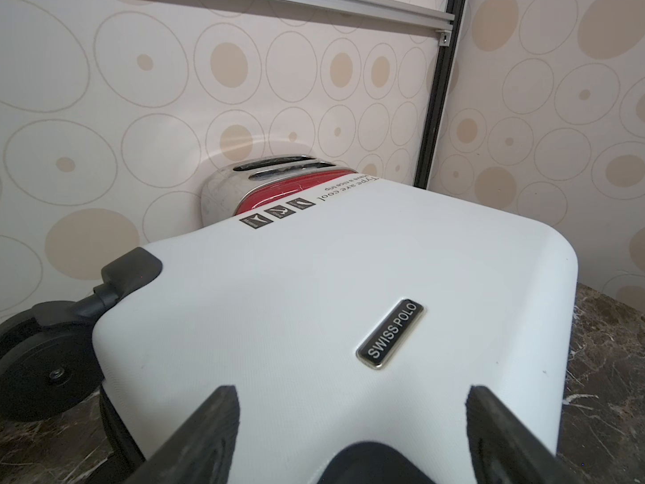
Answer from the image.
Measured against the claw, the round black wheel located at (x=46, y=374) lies left.
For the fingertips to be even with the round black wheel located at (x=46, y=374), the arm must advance 0.06 meters.
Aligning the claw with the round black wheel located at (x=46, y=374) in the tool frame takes 0.18 meters left and 0.06 meters down.
